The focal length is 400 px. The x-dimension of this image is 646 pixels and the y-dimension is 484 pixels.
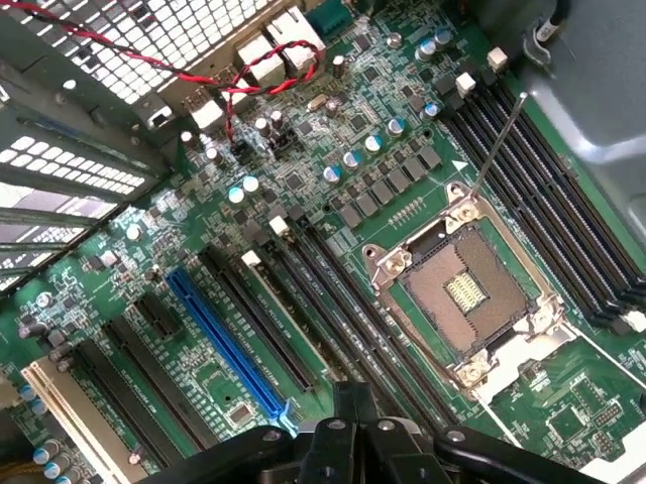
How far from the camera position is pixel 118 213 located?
0.211m

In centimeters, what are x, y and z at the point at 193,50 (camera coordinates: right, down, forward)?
(-5.4, -8.2, 16.5)

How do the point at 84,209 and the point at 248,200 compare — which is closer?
the point at 84,209

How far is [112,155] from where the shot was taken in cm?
15.6

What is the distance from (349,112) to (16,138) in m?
0.146

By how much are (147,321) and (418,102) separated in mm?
178

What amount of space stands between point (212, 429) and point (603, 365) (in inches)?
8.39

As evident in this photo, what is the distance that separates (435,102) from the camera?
0.689 feet

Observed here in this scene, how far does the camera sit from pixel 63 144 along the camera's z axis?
0.127 m

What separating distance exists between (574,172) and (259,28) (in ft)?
0.582

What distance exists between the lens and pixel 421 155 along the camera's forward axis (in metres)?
0.204

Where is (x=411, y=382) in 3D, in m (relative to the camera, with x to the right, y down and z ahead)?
(0.047, 0.073, 0.211)

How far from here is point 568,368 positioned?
0.213 metres

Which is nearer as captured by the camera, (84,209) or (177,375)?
(84,209)

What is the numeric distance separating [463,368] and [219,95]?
187 mm

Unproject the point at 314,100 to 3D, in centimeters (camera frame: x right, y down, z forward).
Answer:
(-0.4, -7.6, 20.6)

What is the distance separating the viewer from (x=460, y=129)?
206mm

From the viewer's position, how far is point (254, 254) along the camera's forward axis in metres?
0.189

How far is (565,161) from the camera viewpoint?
21.1 centimetres

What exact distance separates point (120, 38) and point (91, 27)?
0.040 feet
